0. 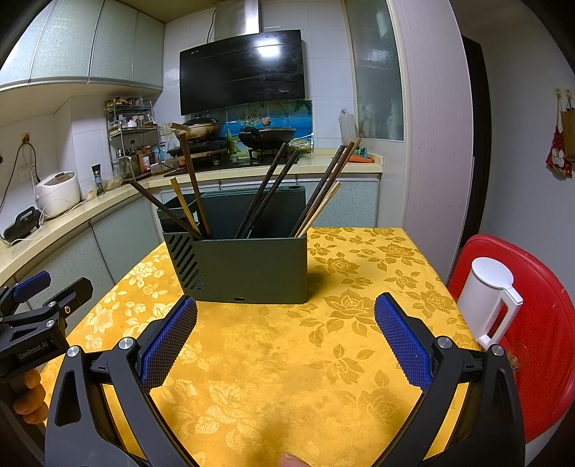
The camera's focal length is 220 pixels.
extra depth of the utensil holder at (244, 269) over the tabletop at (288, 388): 10.3 centimetres
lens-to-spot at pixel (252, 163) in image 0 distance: 106.3 centimetres
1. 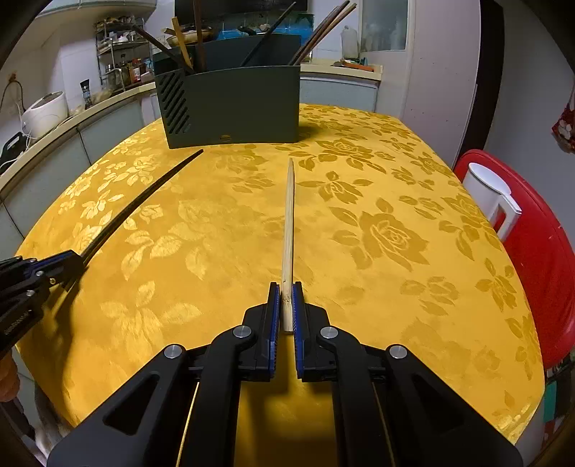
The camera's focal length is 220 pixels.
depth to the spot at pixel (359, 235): 16.6 centimetres
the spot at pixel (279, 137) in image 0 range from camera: 107.1 centimetres
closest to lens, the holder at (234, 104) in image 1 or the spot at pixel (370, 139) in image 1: The holder at (234, 104) in image 1
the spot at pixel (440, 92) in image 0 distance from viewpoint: 49.8 centimetres
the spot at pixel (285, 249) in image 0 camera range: 28.3 centimetres
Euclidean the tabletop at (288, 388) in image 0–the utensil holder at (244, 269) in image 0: 16.7 centimetres
